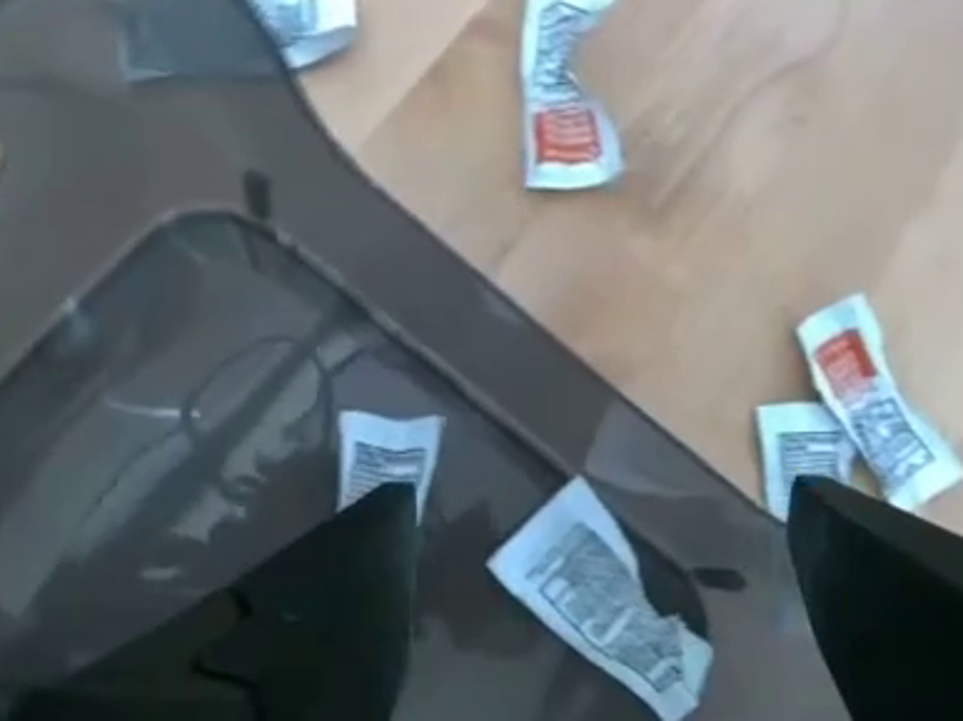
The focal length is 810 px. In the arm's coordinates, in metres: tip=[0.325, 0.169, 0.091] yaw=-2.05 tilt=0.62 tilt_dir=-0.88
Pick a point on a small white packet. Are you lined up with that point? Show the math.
Small white packet: at (562, 565)
Where the gripper would land, going straight down: (465, 523)
Offset right in the image ≈ 0.024 m
Offset up in the image ≈ -0.010 m
Image right, in the arm's axes = (cos(yaw), sin(yaw)) = (cos(-2.05), sin(-2.05)) = (-0.461, -0.887)
Image up, in the arm's axes = (-sin(yaw), cos(yaw)) = (0.887, -0.461)
Move = offset right × image right + offset up × image up = 0.024 × (-0.461, -0.887) + (-0.010) × (0.887, -0.461) = (-0.020, -0.017) m
Target = tip + move = (0.325, 0.169) + (-0.020, -0.017) = (0.305, 0.152) m
Distance to move = √((-0.020)² + (-0.017)²) = 0.026 m
Lined up (within 0.02 m)? 0.026 ≥ 0.02, so no
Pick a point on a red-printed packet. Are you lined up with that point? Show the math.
Red-printed packet: at (575, 145)
Where the gripper would land, going straight down: (465, 523)
Offset right in the image ≈ 0.028 m
Offset up in the image ≈ 0.099 m
Image right, in the arm's axes = (cos(yaw), sin(yaw)) = (cos(-2.05), sin(-2.05)) = (-0.461, -0.887)
Image up, in the arm's axes = (-sin(yaw), cos(yaw)) = (0.887, -0.461)
Move = offset right × image right + offset up × image up = 0.028 × (-0.461, -0.887) + 0.099 × (0.887, -0.461) = (0.075, -0.070) m
Target = tip + move = (0.325, 0.169) + (0.075, -0.070) = (0.400, 0.099) m
Distance to move = √(0.075² + (-0.070)²) = 0.103 m
Lined up (within 0.02 m)? 0.103 ≥ 0.02, so no
